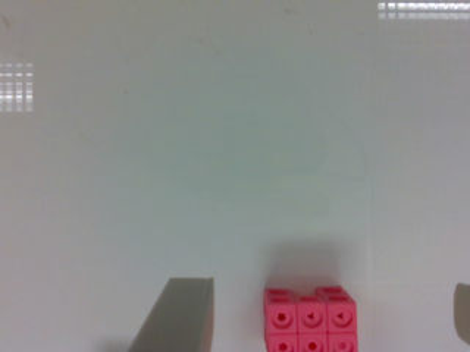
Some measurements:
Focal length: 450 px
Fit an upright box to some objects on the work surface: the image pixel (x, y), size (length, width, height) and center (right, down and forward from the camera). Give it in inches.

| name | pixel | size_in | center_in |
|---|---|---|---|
| pink plastic cube block | [279, 304] | [0.8, 0.8, 1.5] | [1.2, 3.6, 12.5] |
| pink plastic cube block | [341, 308] | [0.9, 0.8, 1.5] | [2.7, 3.6, 12.5] |

